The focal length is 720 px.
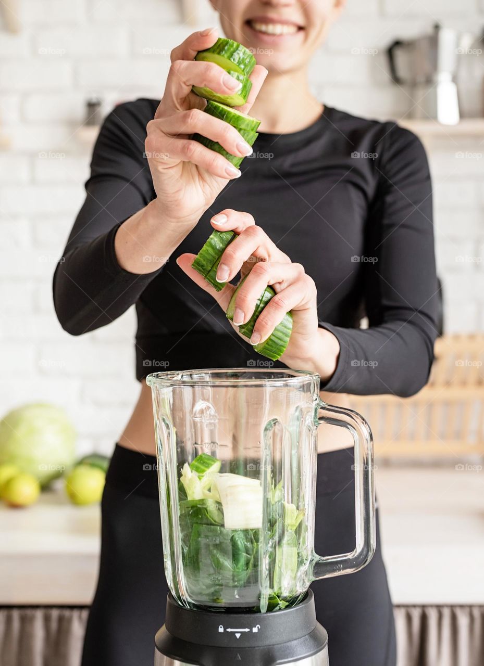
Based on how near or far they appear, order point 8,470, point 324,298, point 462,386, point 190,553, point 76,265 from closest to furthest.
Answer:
1. point 190,553
2. point 76,265
3. point 324,298
4. point 8,470
5. point 462,386

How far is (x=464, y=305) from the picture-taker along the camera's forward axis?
170 cm

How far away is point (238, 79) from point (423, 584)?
34.1 inches

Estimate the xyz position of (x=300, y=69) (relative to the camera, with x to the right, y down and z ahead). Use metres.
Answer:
(0.07, -0.30, 0.83)

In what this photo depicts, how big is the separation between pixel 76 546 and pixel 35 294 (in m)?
0.79

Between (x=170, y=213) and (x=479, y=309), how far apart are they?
1.30 meters

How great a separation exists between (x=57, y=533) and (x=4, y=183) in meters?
0.91

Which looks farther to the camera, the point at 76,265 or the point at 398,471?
the point at 398,471

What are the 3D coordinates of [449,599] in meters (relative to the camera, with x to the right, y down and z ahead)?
(0.31, 0.40, 1.08)

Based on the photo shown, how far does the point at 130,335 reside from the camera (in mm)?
1737

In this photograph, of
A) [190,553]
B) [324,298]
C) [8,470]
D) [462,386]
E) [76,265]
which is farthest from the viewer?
[462,386]

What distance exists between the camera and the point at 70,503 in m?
1.34

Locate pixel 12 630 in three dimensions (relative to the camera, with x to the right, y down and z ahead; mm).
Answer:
(-357, 463, 1117)

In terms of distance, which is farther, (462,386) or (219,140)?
(462,386)

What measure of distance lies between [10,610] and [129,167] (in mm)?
736

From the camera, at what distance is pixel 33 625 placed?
1.11 metres

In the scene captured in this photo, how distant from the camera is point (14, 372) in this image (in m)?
1.74

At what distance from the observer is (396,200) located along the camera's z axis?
32.3 inches

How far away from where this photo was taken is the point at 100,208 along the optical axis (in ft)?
2.52

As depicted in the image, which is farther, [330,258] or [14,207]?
[14,207]

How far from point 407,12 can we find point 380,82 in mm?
168

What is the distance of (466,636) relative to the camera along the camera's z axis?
3.57ft

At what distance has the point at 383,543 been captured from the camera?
111 cm
